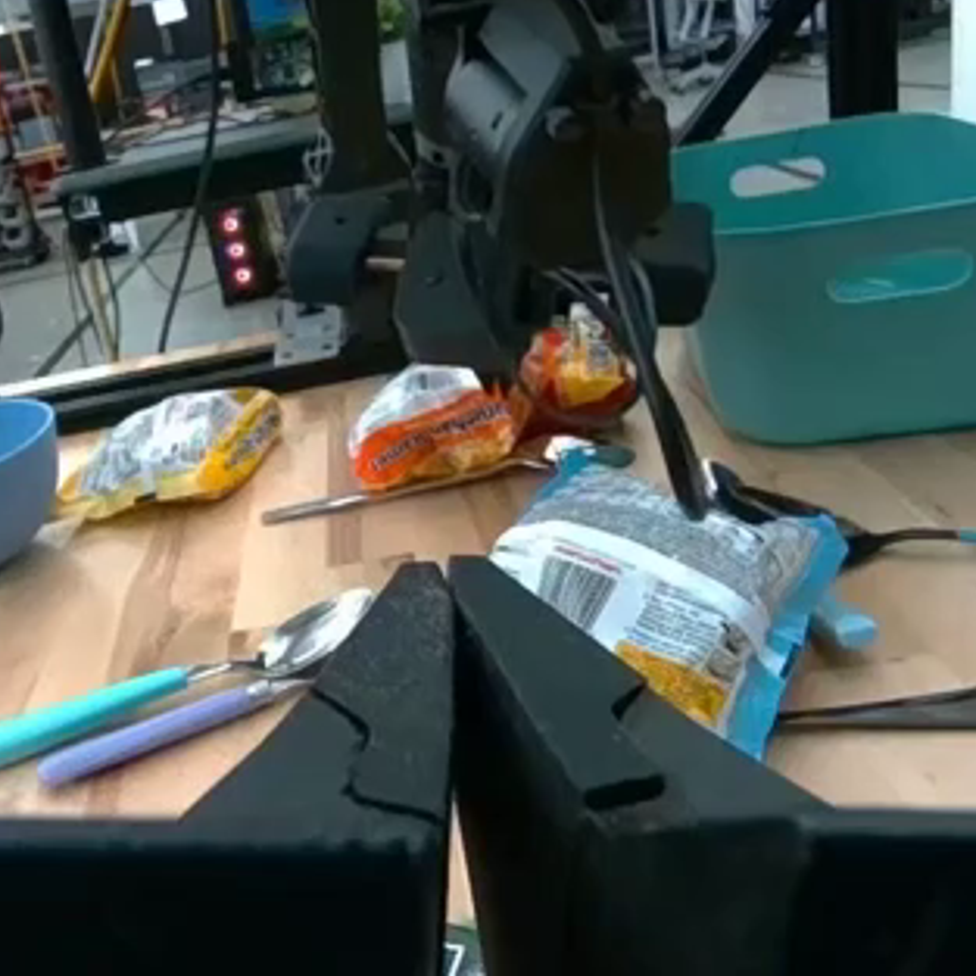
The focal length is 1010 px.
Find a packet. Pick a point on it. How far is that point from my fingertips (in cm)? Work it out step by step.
Where the fingertips would meet: pixel (439, 601), depth: about 11.0 cm
Packet: pixel (182, 450), depth: about 57.4 cm
Forward = object depth - fingertip depth = 57.4 - 11.0 = 46.4 cm
Right of the fingertips: about -10.3 cm
Down from the fingertips: about -0.4 cm
Total distance = sqrt(forward^2 + right^2 + down^2) = sqrt(46.4^2 + (-10.3)^2 + (-0.4)^2) = 47.5 cm
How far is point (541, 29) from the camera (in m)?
0.321
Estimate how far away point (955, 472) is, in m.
0.460
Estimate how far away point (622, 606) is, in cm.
32.9
